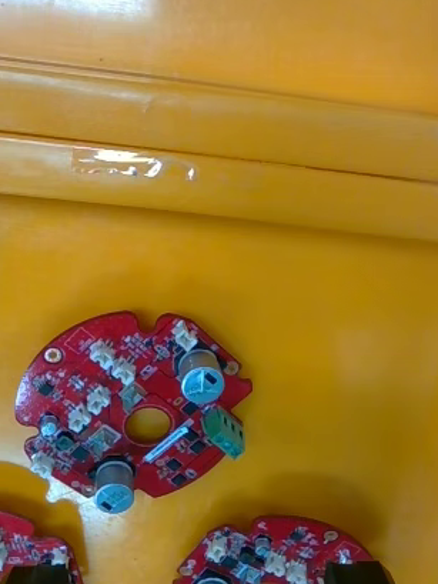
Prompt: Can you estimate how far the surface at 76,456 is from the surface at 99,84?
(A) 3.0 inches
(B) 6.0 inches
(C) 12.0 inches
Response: (B)

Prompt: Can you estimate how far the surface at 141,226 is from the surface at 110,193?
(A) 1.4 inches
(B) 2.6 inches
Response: (B)

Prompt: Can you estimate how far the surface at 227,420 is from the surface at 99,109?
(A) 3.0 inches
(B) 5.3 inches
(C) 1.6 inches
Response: (B)

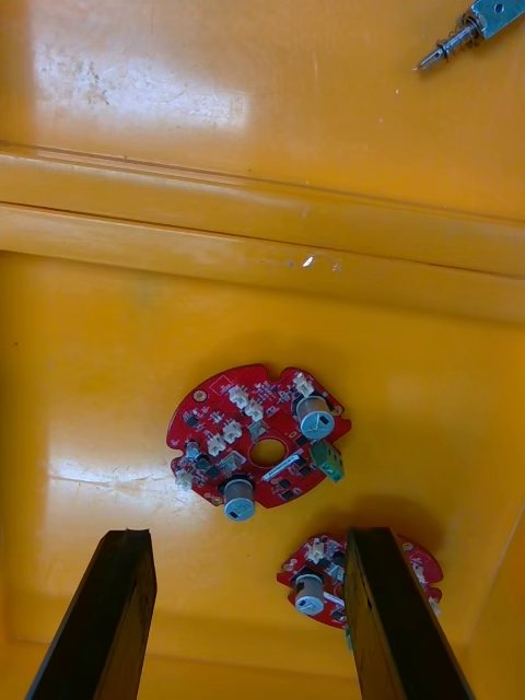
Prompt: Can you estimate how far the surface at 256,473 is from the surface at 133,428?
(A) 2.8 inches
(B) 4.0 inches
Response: (A)

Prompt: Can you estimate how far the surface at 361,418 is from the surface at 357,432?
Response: 0.3 inches

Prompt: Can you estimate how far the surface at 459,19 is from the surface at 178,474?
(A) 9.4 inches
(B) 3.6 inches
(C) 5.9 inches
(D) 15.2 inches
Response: (A)

